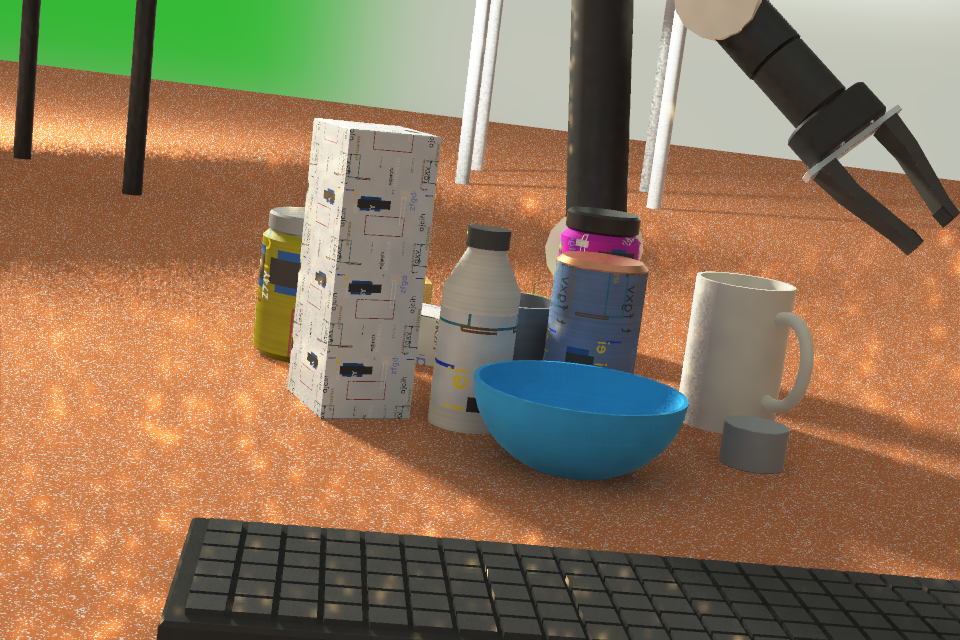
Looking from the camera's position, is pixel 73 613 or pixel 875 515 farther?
pixel 875 515

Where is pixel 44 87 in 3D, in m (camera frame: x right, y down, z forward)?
(-1.301, -0.694, 4.213)

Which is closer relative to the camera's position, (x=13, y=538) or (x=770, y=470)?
(x=13, y=538)

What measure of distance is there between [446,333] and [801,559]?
0.29 m

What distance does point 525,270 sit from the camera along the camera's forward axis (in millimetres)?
1741

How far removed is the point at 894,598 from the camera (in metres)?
0.69

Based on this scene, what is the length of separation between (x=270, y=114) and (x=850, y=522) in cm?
358.0

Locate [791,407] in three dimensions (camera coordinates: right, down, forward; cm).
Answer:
(22.7, 6.4, 102.8)

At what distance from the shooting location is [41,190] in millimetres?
1925

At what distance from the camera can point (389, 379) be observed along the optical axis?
0.97m

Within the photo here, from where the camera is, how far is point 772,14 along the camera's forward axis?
3.945 feet

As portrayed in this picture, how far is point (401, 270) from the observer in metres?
0.95

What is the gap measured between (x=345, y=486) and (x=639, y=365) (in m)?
0.50

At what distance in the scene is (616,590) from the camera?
25.92 inches

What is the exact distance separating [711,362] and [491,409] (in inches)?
9.46

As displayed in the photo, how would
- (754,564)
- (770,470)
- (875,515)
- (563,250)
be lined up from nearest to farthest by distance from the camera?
(754,564), (875,515), (770,470), (563,250)

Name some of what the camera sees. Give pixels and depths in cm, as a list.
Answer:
- bottle (473, 327): 94.9 cm
- cylinder (754, 444): 94.8 cm

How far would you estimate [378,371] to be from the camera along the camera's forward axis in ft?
3.16
